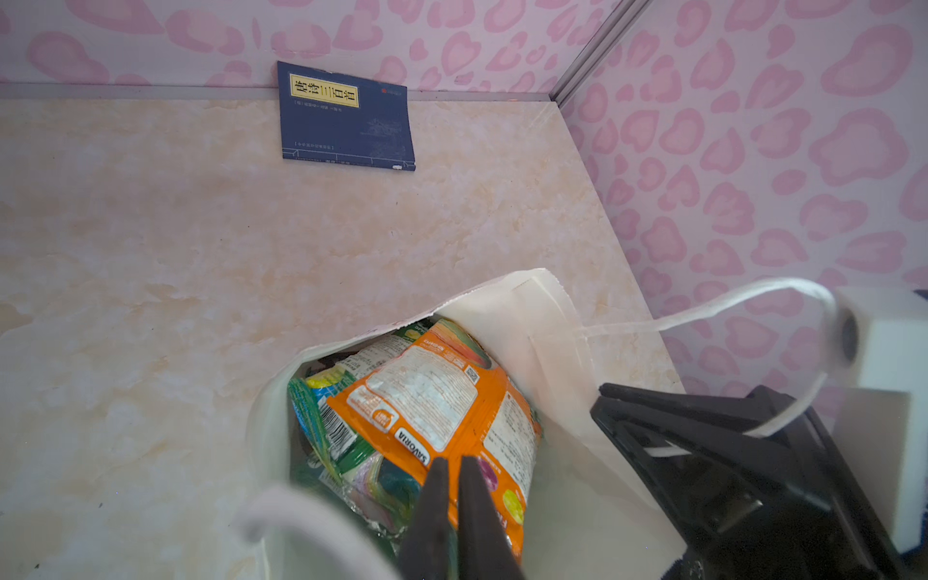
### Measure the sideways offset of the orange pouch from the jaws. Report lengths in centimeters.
left: 0.6 cm

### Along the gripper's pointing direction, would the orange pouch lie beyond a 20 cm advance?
nope

